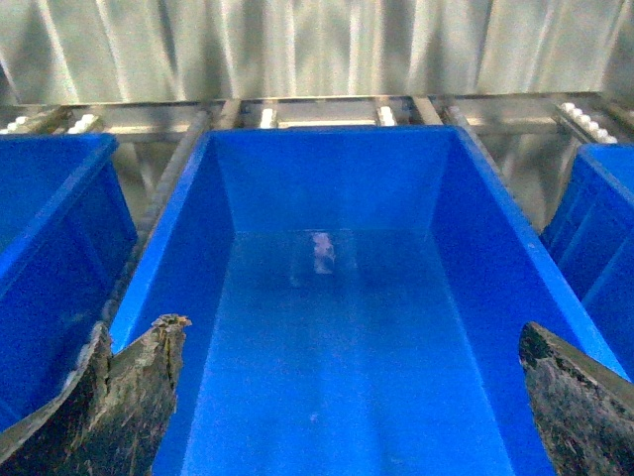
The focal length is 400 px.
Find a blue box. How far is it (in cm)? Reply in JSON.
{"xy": [358, 273], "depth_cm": 58.2}
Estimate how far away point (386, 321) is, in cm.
51.3
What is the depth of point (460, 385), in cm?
43.6
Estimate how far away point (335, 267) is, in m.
0.592
